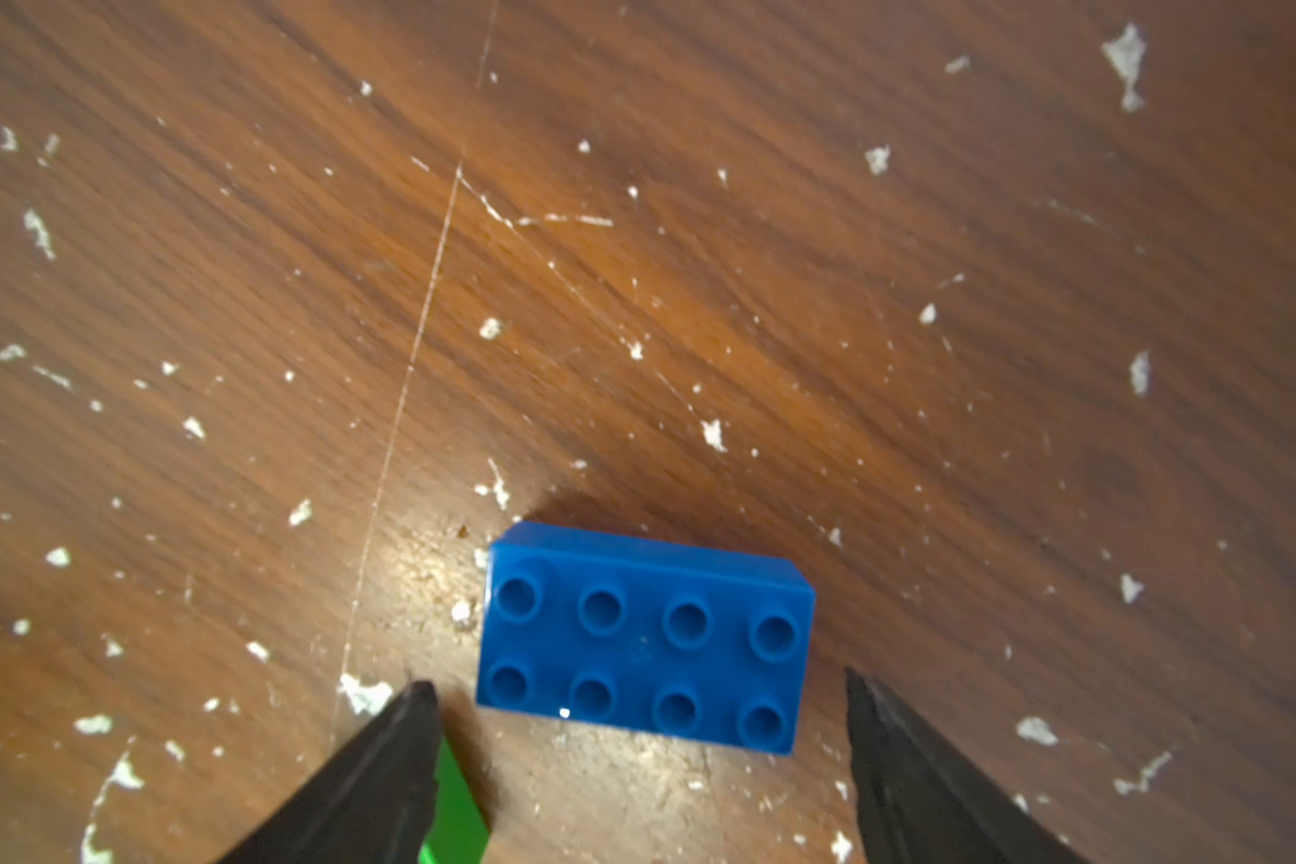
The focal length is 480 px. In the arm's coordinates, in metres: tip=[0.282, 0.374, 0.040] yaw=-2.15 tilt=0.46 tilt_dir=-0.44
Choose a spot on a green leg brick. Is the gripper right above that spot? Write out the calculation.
Green leg brick: at (463, 835)
Where the gripper would land: (630, 712)
Gap right in the image ≈ -0.038 m
Gap up in the image ≈ -0.033 m
Image right, in the arm's axes = (cos(yaw), sin(yaw)) = (cos(-2.15), sin(-2.15)) = (-0.547, -0.837)
Image up, in the arm's axes = (-sin(yaw), cos(yaw)) = (0.837, -0.547)
Move = gap right × image right + gap up × image up = -0.038 × (-0.547, -0.837) + (-0.033) × (0.837, -0.547) = (-0.007, 0.050) m
New position = tip + move = (0.282, 0.374) + (-0.007, 0.050) = (0.275, 0.424) m
Length of the move = √((-0.007)² + 0.050²) = 0.050 m
Lined up (within 0.02 m)? 0.050 ≥ 0.02, so no
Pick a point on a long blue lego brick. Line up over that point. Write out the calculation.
Long blue lego brick: at (636, 634)
Where the gripper would land: (630, 712)
Gap right in the image ≈ 0.001 m
Gap up in the image ≈ 0.015 m
Image right, in the arm's axes = (cos(yaw), sin(yaw)) = (cos(-2.15), sin(-2.15)) = (-0.547, -0.837)
Image up, in the arm's axes = (-sin(yaw), cos(yaw)) = (0.837, -0.547)
Move = gap right × image right + gap up × image up = 0.001 × (-0.547, -0.837) + 0.015 × (0.837, -0.547) = (0.012, -0.009) m
New position = tip + move = (0.282, 0.374) + (0.012, -0.009) = (0.294, 0.365) m
Length of the move = √(0.012² + (-0.009)²) = 0.015 m
Lined up already (within 0.02 m)? 0.015 < 0.02, so yes
